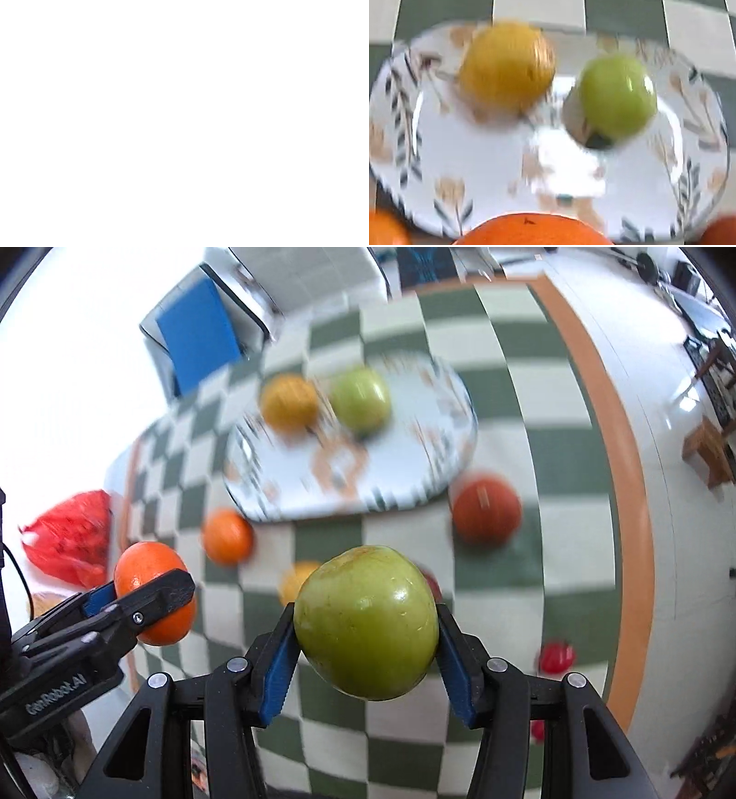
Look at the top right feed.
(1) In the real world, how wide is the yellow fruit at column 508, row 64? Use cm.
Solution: 6.0 cm.
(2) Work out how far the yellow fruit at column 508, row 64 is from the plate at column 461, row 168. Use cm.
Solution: 8.1 cm.
